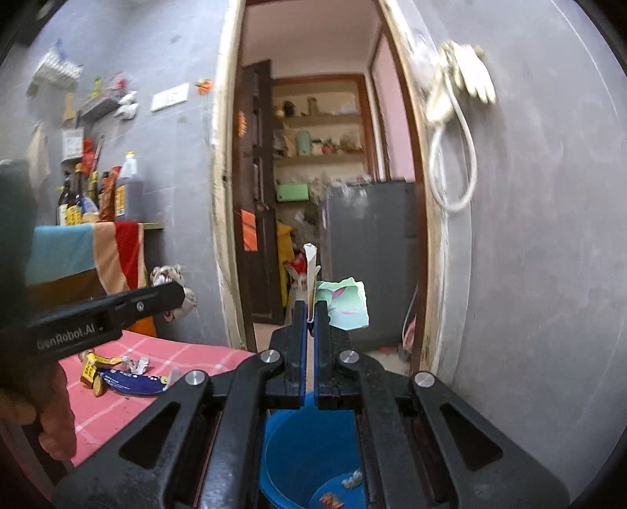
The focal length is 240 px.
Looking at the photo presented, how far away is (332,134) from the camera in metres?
1.959

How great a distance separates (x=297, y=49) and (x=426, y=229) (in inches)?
78.73

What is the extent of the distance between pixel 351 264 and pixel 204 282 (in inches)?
25.46

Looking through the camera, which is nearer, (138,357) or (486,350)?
(138,357)

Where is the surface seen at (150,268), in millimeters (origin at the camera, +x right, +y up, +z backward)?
(-589, -72, -755)

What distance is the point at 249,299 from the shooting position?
897mm

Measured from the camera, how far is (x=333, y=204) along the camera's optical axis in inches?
41.85

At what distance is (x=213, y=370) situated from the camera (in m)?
0.284

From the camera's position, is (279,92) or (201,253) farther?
(279,92)

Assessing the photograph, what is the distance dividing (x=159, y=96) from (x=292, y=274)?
1347 mm

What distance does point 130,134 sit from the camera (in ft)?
2.321

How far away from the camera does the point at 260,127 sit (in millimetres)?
1498

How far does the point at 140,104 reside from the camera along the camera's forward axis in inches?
27.19

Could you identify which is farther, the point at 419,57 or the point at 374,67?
the point at 374,67

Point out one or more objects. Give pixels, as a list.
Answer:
- thin folded paper wrapper (345, 301)

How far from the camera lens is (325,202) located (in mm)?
1091

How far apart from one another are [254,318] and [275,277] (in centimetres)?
34.6

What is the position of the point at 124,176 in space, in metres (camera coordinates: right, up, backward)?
(-0.588, 0.232, -0.576)
